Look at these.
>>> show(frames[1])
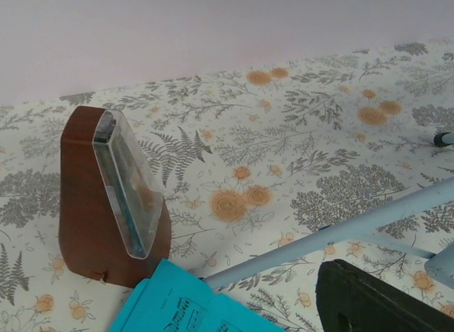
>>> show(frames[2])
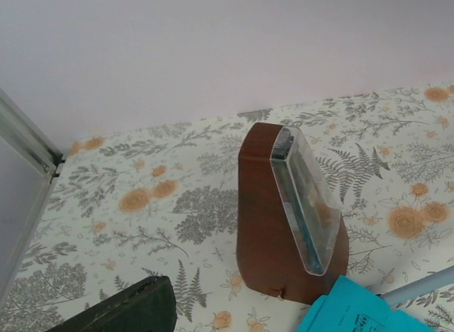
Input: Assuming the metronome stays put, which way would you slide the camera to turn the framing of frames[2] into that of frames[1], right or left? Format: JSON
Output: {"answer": "right"}
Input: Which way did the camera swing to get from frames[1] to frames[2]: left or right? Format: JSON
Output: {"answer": "left"}
